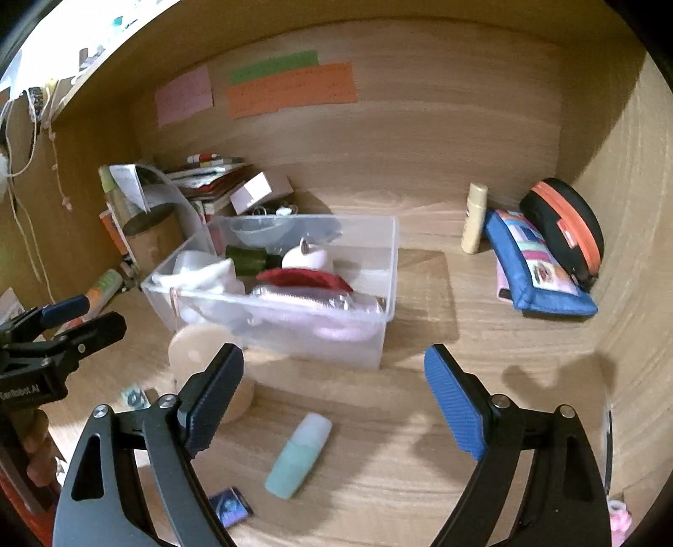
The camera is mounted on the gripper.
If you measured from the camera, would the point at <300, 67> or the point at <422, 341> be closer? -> point at <422, 341>
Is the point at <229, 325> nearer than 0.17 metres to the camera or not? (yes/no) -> No.
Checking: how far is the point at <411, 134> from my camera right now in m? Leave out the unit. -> 0.31
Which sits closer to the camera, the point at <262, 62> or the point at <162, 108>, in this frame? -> point at <262, 62>
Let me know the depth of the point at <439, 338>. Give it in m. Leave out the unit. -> 0.24
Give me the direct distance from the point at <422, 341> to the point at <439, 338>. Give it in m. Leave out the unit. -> 0.02
